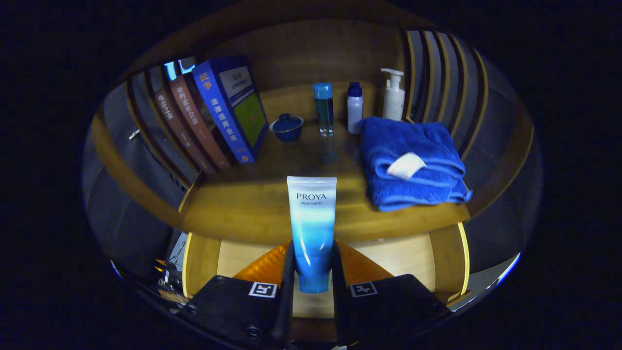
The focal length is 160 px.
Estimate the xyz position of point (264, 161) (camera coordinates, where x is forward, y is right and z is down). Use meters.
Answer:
(0.329, -0.108, -0.049)

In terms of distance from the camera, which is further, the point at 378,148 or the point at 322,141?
the point at 322,141

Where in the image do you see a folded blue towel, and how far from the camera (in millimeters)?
(413, 163), 177 millimeters

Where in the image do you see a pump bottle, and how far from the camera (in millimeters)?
(393,95), 254 millimeters

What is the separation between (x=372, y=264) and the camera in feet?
0.293

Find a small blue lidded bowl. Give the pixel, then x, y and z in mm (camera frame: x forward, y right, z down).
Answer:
[286,127], at (322, -61, -135)

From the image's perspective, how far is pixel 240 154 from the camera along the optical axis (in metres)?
0.315

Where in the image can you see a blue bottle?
[324, 107]

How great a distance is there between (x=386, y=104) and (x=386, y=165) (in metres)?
0.200

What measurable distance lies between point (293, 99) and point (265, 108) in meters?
0.089

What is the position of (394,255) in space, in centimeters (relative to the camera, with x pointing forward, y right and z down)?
(25.4, 15.9, 17.0)

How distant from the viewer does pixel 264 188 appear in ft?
0.912

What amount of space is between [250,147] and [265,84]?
0.209 m

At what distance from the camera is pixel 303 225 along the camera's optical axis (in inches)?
5.01

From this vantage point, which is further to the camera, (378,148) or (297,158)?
(297,158)

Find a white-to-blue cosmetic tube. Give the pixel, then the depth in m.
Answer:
(311, 221), 0.127 m

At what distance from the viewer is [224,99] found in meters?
0.208

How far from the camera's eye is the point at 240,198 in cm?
26.7

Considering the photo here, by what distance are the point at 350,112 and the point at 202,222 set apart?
0.395 metres

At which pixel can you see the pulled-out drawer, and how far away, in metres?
(403,254), 0.252 metres

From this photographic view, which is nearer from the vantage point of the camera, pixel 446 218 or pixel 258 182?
pixel 446 218

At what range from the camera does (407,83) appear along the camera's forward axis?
0.281m

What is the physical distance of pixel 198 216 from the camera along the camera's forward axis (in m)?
0.244
